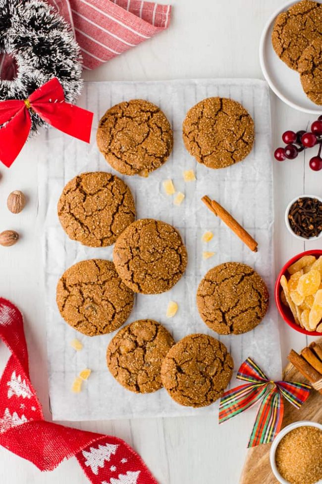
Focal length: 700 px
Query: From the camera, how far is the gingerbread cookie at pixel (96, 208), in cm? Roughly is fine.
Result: It's 70cm away.
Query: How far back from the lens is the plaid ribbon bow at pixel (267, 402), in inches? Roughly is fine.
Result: About 28in.
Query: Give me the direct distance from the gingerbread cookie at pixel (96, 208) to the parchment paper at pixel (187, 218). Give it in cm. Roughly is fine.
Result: About 9cm apart.
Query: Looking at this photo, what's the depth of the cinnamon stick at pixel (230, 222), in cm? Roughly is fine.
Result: 71cm or so.
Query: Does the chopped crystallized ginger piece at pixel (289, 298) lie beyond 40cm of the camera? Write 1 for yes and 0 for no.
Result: 1
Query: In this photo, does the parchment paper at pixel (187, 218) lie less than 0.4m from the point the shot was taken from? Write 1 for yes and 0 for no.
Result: 0
